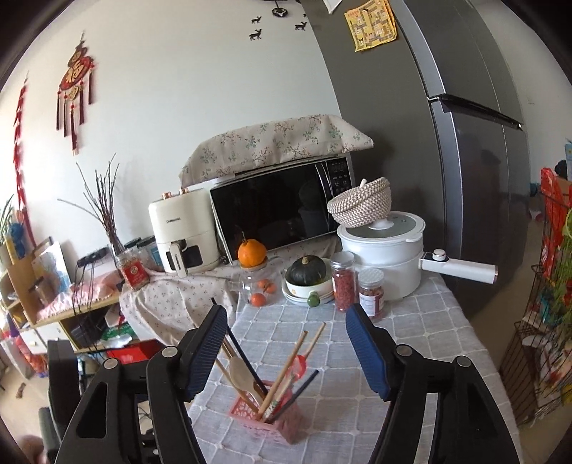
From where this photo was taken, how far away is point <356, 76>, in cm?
62.1 cm

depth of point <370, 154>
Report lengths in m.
0.778 m

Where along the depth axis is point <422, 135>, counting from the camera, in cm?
48.6 cm

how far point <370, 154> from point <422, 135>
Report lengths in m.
0.302 m

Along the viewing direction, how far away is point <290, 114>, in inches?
33.4 in

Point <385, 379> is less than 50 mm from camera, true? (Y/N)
N

